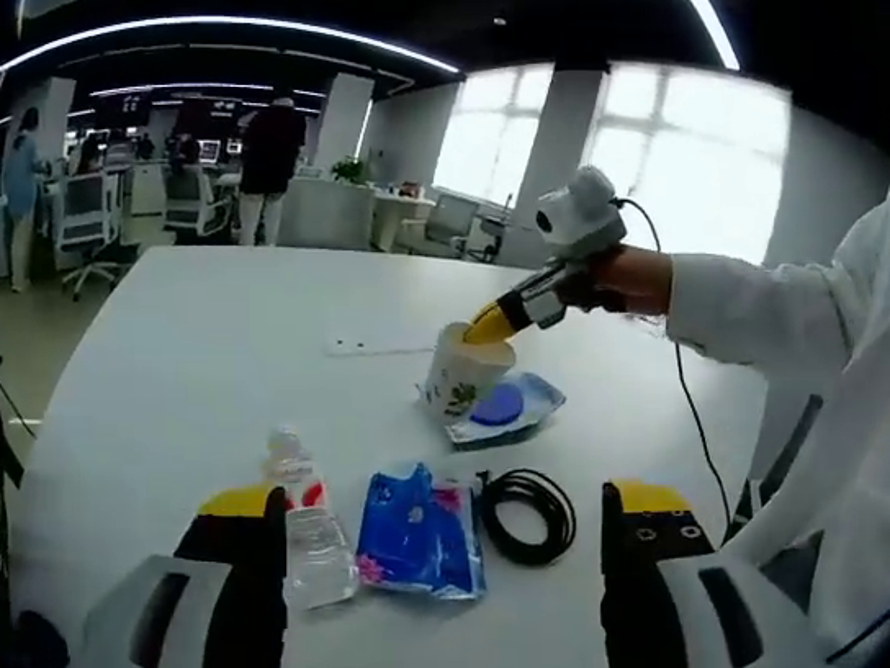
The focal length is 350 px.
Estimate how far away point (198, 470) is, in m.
0.261
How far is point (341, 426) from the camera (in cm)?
38.9
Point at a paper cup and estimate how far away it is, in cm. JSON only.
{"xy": [463, 374], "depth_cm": 29.3}
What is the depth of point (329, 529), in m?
0.217
